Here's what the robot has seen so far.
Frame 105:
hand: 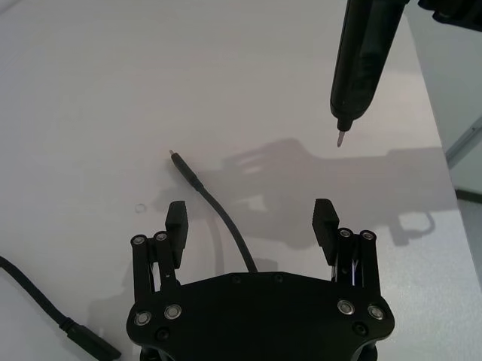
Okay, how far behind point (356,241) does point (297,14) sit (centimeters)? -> about 24.0cm
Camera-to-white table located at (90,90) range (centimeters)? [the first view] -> about 27.7cm
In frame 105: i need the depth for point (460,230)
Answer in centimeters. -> about 21.9cm
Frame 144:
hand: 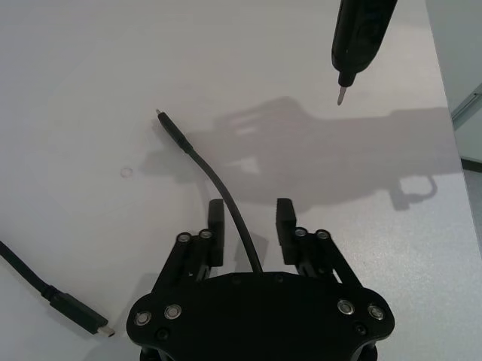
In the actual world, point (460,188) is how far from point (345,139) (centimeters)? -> about 8.7cm
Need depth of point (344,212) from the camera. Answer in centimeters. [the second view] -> about 19.5cm
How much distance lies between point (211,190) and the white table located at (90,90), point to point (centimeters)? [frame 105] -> about 16.0cm
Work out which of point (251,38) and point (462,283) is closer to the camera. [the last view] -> point (462,283)
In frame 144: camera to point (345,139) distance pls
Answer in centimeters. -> about 22.4cm
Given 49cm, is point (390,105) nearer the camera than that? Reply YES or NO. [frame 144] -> YES
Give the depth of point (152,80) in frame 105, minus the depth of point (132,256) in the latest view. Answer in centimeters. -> 12.3cm
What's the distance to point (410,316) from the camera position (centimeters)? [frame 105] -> about 18.2cm
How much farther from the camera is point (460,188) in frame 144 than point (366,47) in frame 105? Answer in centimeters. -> 5.5cm
